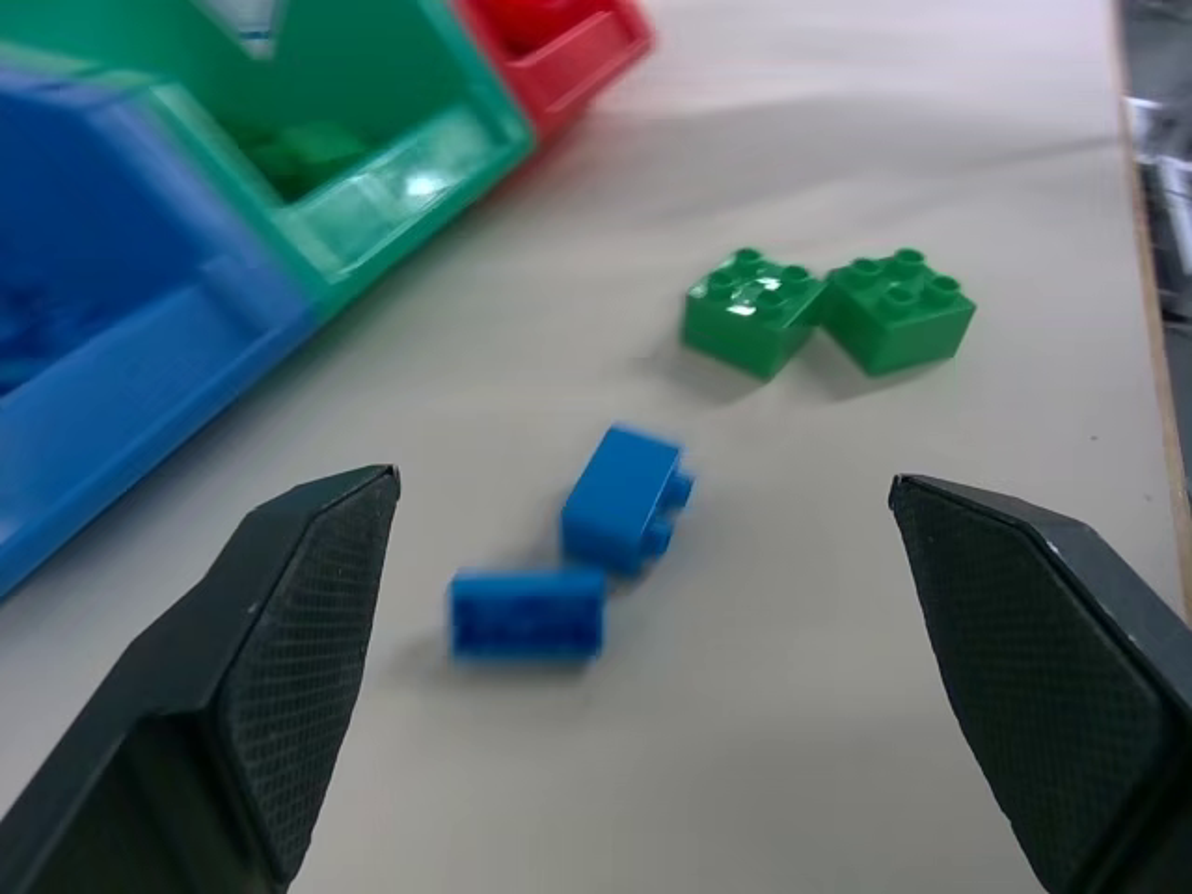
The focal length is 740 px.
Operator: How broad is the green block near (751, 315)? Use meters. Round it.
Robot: 0.04 meters.
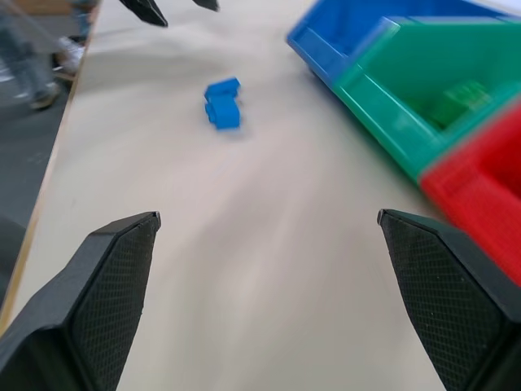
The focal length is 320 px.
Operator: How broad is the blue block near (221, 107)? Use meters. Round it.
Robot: 0.03 meters.
